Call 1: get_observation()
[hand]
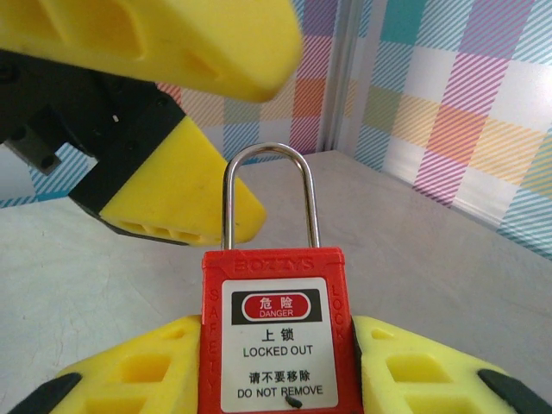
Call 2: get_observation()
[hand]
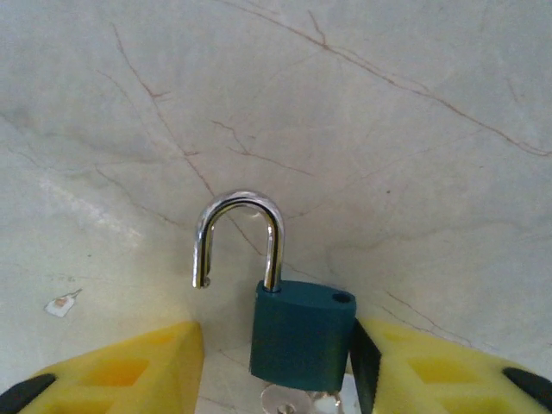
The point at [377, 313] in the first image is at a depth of 38.4 centimetres.
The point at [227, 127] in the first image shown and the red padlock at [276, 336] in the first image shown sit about 66.3 centimetres from each other.
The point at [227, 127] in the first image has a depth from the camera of 70.6 centimetres.
